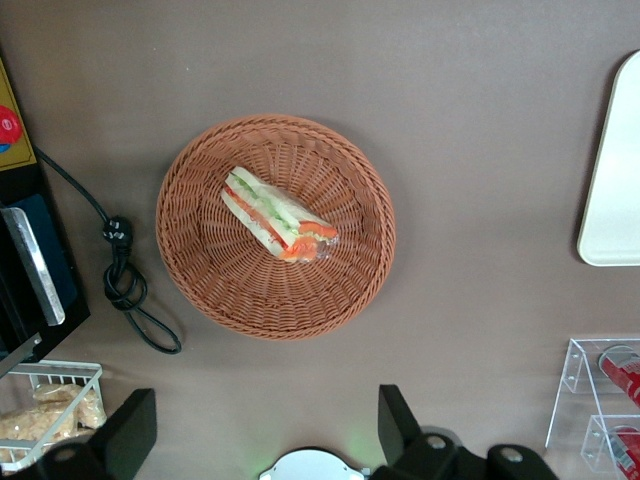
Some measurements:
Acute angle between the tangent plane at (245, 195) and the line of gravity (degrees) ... 36°
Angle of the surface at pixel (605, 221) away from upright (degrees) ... 88°
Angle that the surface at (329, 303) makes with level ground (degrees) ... 58°
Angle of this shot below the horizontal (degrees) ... 69°
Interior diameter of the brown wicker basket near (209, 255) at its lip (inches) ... 11 in
